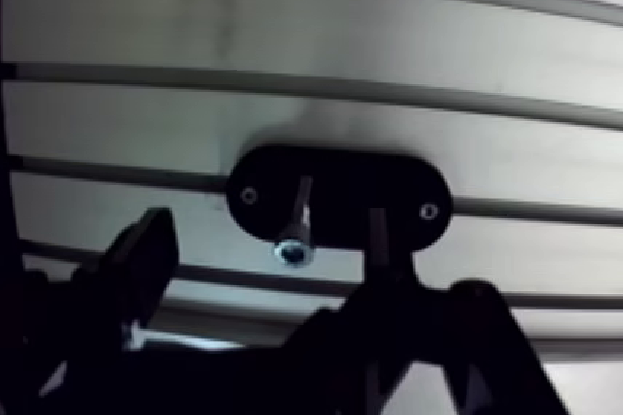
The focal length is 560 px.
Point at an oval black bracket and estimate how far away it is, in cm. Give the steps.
Location: (360, 181)
Edges: (226, 188), (452, 209)
Size in pixels = sqrt((452 - 226)**2 + (209 - 188)**2) = 227 px
Physical size ~ 10.4 cm
Distance = focal length * physical size / size in pixels = 560 * 10.4 / 227 = 25.7 cm
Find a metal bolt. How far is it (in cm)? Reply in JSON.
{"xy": [428, 210], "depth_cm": 25.2}
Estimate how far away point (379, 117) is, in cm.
25.2
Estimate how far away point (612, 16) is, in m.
0.242
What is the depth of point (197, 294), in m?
0.280
